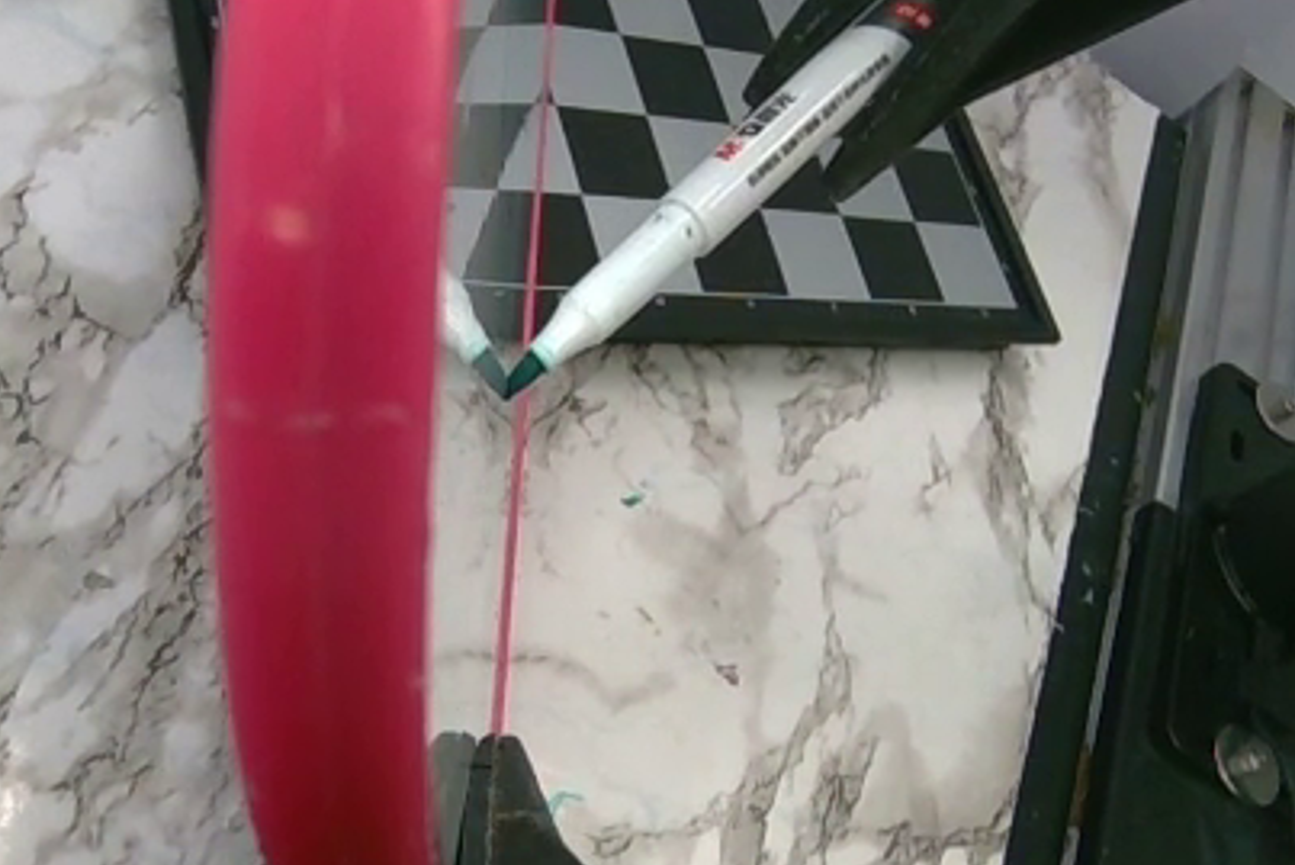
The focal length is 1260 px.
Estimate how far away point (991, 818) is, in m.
0.40
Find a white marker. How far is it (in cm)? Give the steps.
Location: (782, 136)
Edge pixels: (505, 393), (922, 6)
Span in the image = √((922 − 505)² + (393 − 6)²) = 569 px
True span ≈ 8.2 cm
Depth = focal length × true span / span in the image = 1260 × 8.2 / 569 = 18.2 cm
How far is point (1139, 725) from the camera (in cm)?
43.7
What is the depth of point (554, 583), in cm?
36.9
